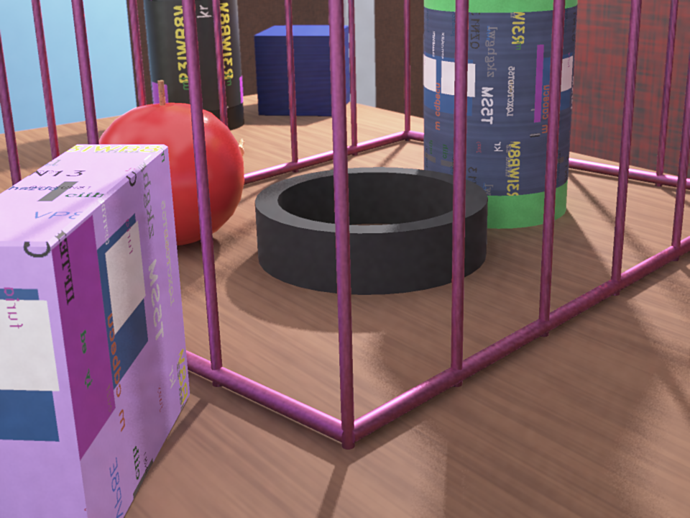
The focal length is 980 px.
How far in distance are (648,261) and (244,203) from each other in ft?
0.65

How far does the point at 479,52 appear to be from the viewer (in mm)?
406

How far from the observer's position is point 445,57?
416mm

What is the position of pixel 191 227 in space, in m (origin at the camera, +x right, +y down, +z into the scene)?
(-0.063, -0.013, 0.399)

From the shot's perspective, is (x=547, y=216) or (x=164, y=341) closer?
(x=164, y=341)

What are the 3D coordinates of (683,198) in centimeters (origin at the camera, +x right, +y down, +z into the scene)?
(13.1, -2.3, 37.7)

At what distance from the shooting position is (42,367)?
0.20 m

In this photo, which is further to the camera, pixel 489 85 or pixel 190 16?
pixel 489 85

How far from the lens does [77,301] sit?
0.659 feet

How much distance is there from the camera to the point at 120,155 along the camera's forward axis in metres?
0.25

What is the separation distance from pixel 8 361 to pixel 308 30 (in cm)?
51.1

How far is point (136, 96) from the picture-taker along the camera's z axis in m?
3.46

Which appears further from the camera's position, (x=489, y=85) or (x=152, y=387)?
(x=489, y=85)

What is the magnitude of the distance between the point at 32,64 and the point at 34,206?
80.9cm

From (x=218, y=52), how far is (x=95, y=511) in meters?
0.30

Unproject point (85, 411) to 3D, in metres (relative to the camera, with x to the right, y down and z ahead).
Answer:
(-0.055, 0.032, 0.206)

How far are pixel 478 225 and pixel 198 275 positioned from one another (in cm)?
11.1

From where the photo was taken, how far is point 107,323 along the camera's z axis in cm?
21.9

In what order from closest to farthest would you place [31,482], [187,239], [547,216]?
[31,482], [547,216], [187,239]

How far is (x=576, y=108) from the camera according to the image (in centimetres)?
79.5

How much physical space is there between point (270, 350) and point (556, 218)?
17.7cm

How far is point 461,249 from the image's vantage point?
0.28 metres

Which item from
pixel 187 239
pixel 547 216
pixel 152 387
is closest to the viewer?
pixel 152 387
